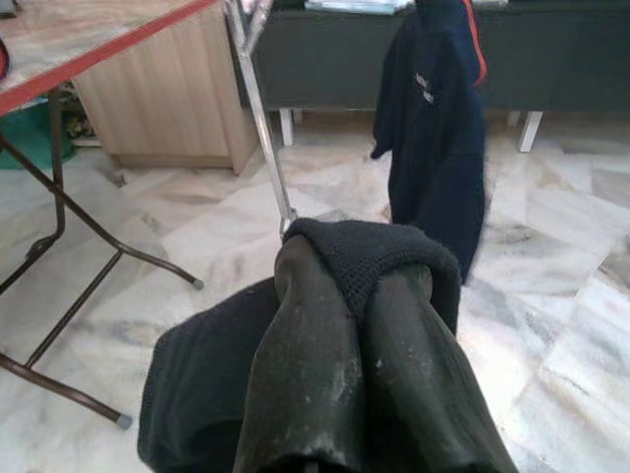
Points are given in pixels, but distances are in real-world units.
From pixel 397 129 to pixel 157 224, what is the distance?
3.118 feet

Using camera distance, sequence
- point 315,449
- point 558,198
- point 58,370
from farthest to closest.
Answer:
point 558,198 → point 58,370 → point 315,449

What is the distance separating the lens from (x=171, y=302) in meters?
1.10

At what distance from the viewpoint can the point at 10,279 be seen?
1.06 m

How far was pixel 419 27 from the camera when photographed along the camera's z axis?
52.8 cm

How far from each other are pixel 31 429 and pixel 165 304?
0.39 metres

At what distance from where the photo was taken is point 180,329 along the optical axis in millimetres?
131

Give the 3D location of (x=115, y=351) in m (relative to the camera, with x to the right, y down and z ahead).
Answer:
(-0.487, 0.281, 0.987)

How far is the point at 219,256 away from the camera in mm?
1241

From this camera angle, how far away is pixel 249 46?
22.36 inches

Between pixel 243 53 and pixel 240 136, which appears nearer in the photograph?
pixel 243 53

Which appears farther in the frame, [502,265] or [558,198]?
[558,198]

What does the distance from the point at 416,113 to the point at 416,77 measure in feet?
0.16

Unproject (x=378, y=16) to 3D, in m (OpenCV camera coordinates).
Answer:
(0.201, -0.698, 1.283)

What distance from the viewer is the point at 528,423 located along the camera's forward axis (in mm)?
824

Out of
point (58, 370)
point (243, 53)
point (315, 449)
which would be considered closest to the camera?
point (315, 449)

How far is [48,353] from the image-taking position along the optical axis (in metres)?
0.99

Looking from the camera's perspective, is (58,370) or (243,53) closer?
(243,53)

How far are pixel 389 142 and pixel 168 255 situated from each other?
0.80 meters

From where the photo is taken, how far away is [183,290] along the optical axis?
1.14 meters

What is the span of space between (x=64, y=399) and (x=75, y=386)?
0.03 metres

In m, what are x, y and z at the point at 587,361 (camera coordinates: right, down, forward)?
(0.627, 0.287, 0.926)

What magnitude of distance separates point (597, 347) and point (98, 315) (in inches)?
49.25
